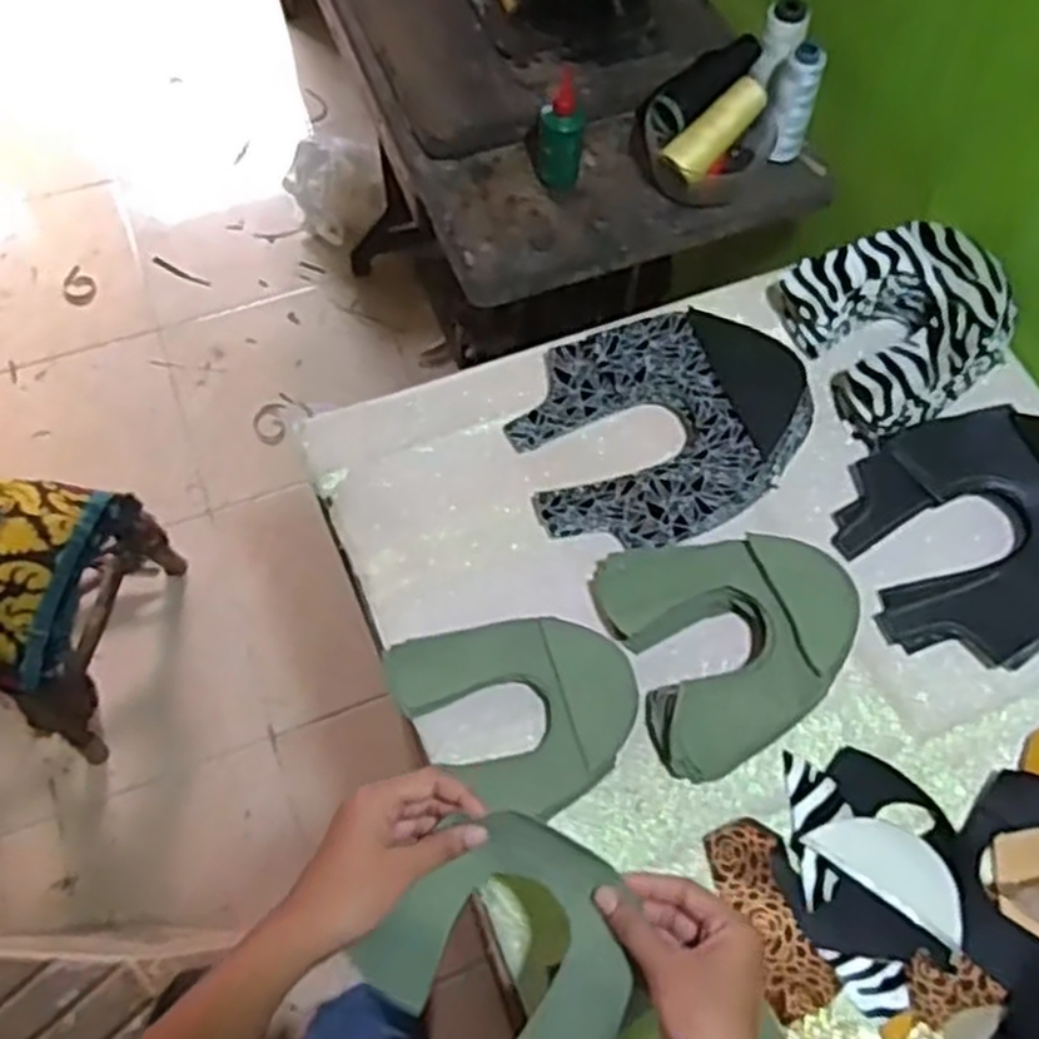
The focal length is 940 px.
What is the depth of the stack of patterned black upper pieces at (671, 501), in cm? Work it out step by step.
Endpoints: (504, 427), (809, 427)
True size ≈ 25.1 cm
Apparent size = 809 − 504 = 305 px
Distance = focal length × true size / apparent size = 940 × 25.1 / 305 = 77.4 cm
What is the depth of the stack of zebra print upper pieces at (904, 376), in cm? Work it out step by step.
Endpoints: (810, 360), (985, 250)
True size ≈ 17.8 cm
Apparent size = √((985 − 810)² + (360 − 250)²) = 207 px
Distance = focal length × true size / apparent size = 940 × 17.8 / 207 = 80.8 cm
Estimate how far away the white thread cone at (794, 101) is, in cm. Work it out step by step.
Endpoints: (808, 40), (775, 163)
True size ≈ 12.2 cm
Apparent size = √((808 − 775)² + (163 − 40)²) = 127 px
Distance = focal length × true size / apparent size = 940 × 12.2 / 127 = 90.3 cm
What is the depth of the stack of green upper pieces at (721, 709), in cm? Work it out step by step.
Endpoints: (594, 603), (860, 603)
True size ≈ 19.8 cm
Apparent size = 860 − 594 = 266 px
Distance = focal length × true size / apparent size = 940 × 19.8 / 266 = 70.0 cm
